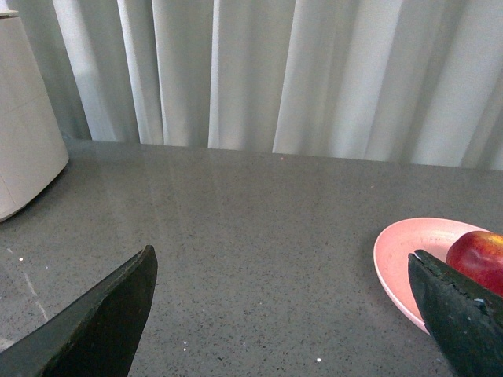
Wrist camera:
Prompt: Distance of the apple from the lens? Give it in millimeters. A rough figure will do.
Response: 357

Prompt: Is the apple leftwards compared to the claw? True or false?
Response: false

